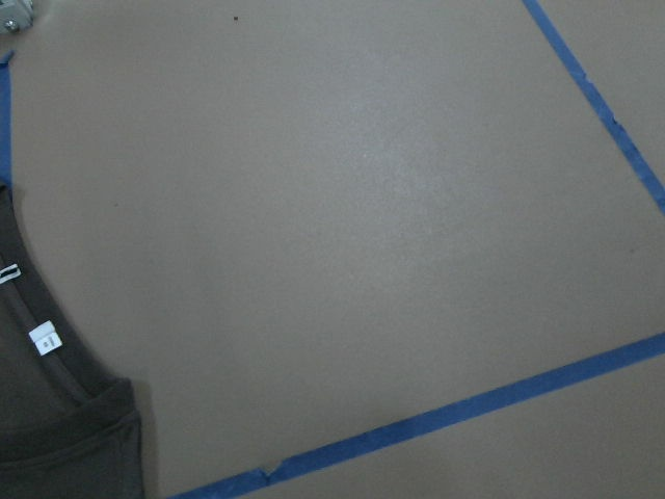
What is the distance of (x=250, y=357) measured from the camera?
0.272 metres

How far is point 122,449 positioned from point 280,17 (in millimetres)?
321

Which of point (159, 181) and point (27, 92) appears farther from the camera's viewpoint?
point (27, 92)

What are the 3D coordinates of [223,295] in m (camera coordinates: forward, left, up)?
(0.288, 0.066, -0.029)

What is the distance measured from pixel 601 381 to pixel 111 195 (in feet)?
1.037

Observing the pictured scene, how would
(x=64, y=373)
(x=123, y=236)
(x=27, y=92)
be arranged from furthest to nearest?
(x=27, y=92) → (x=123, y=236) → (x=64, y=373)

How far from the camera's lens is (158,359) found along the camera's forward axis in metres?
0.276

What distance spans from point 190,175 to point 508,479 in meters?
0.260

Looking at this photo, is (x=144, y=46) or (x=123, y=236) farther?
(x=144, y=46)

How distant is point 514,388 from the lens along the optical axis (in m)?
0.253

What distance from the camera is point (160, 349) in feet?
0.912

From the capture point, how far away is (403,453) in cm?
24.5

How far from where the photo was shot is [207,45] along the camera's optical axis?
0.371 meters

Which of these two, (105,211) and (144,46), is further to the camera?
(144,46)

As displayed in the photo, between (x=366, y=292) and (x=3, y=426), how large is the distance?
21.7 cm

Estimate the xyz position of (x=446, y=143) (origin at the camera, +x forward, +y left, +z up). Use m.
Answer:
(0.317, -0.074, 0.069)

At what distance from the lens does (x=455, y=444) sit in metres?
0.245

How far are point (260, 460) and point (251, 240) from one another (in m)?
0.127

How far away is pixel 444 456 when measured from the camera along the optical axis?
0.243 m

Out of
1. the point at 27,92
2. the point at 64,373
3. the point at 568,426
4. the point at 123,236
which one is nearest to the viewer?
the point at 568,426

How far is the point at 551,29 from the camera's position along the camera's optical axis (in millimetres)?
349

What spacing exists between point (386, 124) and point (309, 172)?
0.063 meters

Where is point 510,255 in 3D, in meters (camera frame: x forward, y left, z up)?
(0.283, -0.104, -0.004)
